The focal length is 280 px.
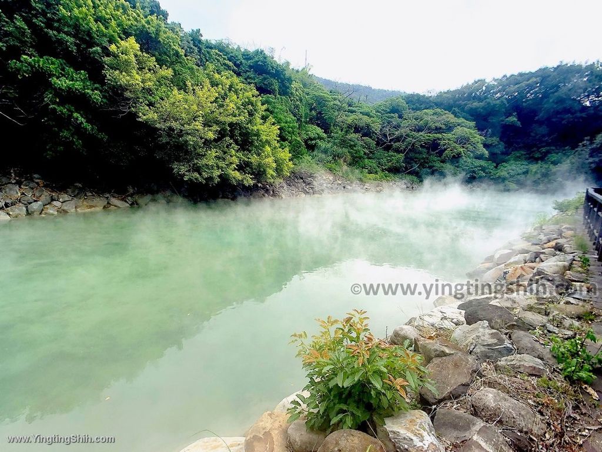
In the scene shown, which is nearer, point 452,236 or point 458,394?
point 458,394

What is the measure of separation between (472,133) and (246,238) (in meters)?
22.7

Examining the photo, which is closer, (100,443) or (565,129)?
(100,443)

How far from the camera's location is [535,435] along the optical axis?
1307 mm

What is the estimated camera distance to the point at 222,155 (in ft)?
33.3

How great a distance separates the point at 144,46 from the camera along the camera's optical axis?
972cm

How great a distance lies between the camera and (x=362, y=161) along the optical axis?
20.7m

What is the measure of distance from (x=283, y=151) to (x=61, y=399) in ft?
40.9

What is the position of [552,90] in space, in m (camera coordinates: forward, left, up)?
(23.67, -21.00, 11.27)

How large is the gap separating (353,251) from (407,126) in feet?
65.3

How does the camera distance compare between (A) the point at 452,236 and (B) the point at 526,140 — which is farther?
(B) the point at 526,140

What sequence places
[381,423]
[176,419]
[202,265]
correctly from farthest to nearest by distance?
[202,265], [176,419], [381,423]

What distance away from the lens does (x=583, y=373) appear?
5.07 feet

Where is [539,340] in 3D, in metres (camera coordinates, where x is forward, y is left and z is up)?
(1.95, -1.64, -0.78)

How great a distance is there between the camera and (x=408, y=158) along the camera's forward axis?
74.8ft

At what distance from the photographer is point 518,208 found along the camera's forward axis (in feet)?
46.7

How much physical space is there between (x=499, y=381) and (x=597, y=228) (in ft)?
12.0

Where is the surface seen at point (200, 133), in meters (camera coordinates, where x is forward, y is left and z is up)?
(9.33, 3.30, 3.05)

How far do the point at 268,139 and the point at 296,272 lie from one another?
8644mm

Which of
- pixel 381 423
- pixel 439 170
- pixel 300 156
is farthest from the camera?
pixel 439 170

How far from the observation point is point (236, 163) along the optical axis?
10.4 m

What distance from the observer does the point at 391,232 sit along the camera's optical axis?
784 centimetres

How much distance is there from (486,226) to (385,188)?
1096cm
